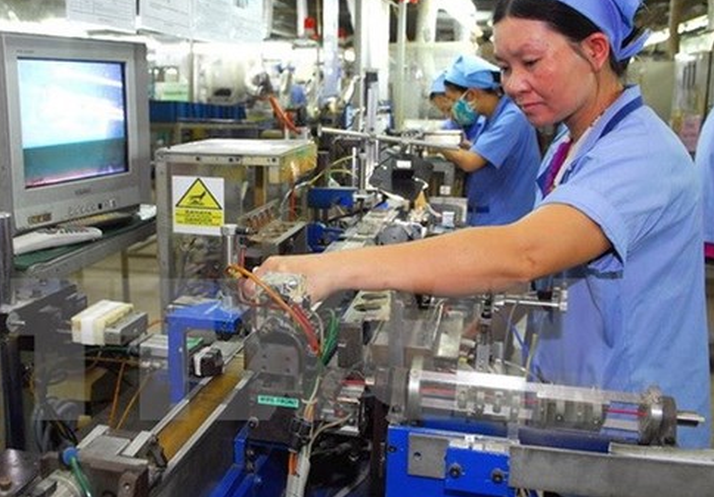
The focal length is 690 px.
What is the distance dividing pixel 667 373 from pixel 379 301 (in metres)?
0.46

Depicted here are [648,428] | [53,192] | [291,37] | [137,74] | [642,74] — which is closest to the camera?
[648,428]

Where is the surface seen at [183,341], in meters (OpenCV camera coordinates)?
(-0.27, 0.14, 1.06)

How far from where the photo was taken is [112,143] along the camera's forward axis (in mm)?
1709

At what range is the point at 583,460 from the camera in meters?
0.76

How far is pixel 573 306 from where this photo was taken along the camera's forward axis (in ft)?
3.51

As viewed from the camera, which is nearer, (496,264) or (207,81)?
(496,264)

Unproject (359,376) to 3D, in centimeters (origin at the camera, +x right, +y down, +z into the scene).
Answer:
(0, 19, 105)

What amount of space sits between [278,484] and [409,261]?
59 cm

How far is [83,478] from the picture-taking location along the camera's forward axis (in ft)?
2.04

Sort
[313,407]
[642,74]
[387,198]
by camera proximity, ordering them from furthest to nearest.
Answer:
1. [642,74]
2. [387,198]
3. [313,407]

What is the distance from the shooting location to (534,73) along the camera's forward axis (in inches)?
39.0

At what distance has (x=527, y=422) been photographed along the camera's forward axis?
2.86ft

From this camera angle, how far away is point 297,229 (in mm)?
1755

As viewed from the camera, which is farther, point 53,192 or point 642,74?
point 642,74

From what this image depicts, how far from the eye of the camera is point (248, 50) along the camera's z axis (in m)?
6.56

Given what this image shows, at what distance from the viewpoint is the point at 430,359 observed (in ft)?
3.29

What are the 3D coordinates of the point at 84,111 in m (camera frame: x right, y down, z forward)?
(-0.65, -0.33, 1.61)

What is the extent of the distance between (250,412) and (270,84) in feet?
17.5

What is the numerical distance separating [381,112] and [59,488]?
3039 mm

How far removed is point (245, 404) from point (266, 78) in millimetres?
5349

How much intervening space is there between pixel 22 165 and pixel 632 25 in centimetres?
115

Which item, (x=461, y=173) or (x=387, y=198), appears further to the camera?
(x=461, y=173)
